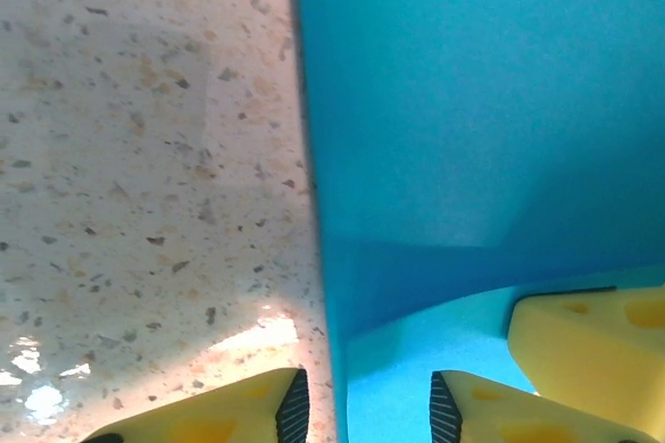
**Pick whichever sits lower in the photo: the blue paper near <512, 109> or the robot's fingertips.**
the robot's fingertips

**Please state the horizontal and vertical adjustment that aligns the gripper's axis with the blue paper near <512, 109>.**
right 1.5 in, up 1.9 in

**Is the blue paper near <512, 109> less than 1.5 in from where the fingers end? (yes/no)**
no

